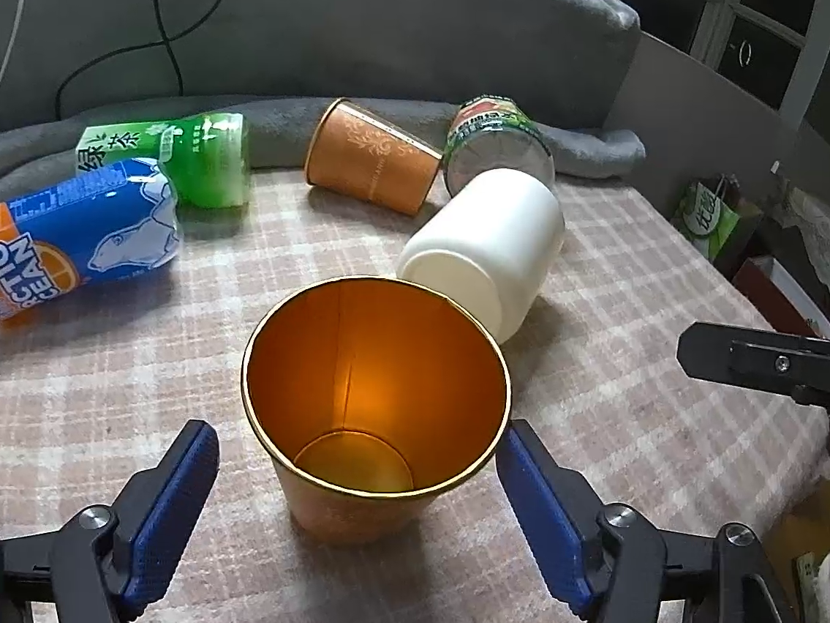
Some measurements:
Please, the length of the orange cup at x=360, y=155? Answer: 8.5 centimetres
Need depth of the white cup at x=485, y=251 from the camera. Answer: 19.3 centimetres
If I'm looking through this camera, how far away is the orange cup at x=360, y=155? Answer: 28.8 centimetres
